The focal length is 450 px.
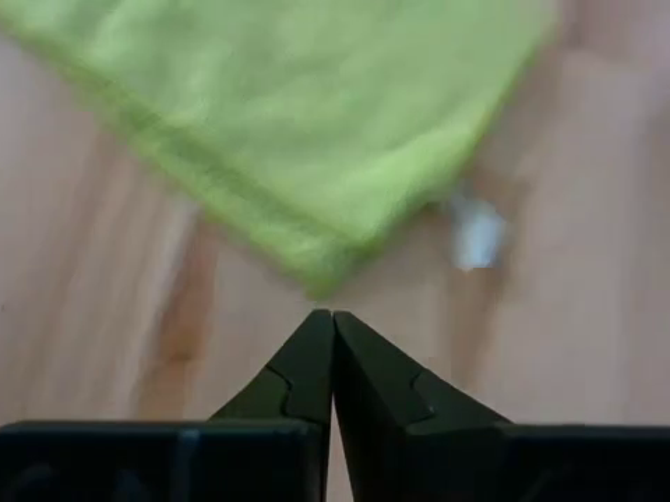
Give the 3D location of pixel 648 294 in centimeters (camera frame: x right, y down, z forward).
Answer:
(13.0, 1.8, 19.8)

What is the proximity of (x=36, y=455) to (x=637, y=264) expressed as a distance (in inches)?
8.87

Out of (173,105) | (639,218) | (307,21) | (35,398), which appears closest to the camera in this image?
(35,398)

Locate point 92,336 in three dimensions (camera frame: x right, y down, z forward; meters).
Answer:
(-0.076, 0.027, 0.136)

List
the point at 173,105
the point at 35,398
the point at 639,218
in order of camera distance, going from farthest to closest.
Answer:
the point at 639,218 > the point at 173,105 > the point at 35,398

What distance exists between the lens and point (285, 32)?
0.580ft

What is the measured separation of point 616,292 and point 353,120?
0.421 ft

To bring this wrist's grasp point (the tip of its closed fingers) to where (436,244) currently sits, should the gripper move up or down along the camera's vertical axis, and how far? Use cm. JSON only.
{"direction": "up", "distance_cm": 2.2}

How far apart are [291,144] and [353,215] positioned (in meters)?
0.04

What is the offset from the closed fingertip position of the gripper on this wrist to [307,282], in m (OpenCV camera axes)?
(-0.011, -0.009, 0.048)

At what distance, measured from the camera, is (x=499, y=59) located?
203 mm

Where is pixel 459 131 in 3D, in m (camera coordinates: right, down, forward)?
(0.050, -0.049, 0.189)

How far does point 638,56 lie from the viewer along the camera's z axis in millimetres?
227

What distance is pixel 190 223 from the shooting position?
15.1 centimetres

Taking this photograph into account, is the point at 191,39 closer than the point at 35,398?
No

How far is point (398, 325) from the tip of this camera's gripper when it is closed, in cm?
5.9

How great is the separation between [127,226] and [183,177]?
0.083ft

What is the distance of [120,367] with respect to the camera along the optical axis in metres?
0.14

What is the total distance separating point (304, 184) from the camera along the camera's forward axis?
0.17 metres

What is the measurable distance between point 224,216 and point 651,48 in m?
0.22

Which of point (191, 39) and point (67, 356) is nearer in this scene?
point (67, 356)

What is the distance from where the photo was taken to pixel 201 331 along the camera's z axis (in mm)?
145

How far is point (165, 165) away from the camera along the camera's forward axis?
15.3cm

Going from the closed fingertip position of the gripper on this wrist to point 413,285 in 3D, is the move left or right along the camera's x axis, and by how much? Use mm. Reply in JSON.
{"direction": "right", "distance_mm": 28}

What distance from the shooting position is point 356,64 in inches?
7.19

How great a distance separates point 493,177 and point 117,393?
0.16 m
